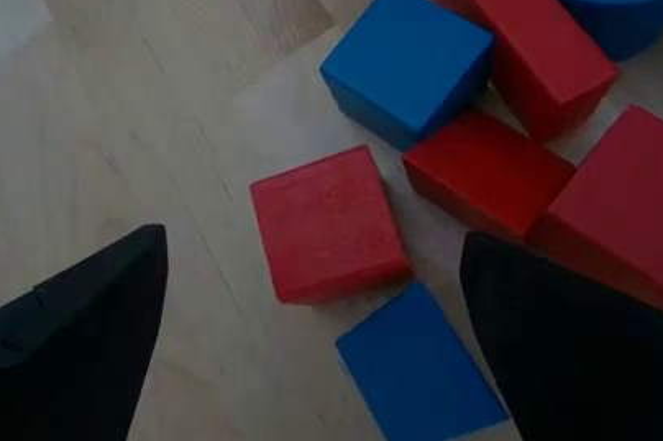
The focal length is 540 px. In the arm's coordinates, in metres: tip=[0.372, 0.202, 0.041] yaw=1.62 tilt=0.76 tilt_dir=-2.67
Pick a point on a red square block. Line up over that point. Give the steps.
Red square block: pixel (329, 220)
Where the gripper would land: (327, 258)
Offset right in the image ≈ 0.000 m
Offset up in the image ≈ 0.009 m
Image right, in the arm's axes = (cos(yaw), sin(yaw)) = (cos(1.62), sin(1.62)) = (-0.049, 0.999)
Image up, in the arm's axes = (-sin(yaw), cos(yaw)) = (-0.999, -0.049)
Move = offset right × image right + offset up × image up = 0.000 × (-0.049, 0.999) + 0.009 × (-0.999, -0.049) = (-0.009, 0.000) m
Goal = tip + move = (0.372, 0.202) + (-0.009, 0.000) = (0.363, 0.202) m
Distance to move = √((-0.009)² + 0.000²) = 0.009 m
Already lined up (within 0.02 m)? 0.009 < 0.02, so yes
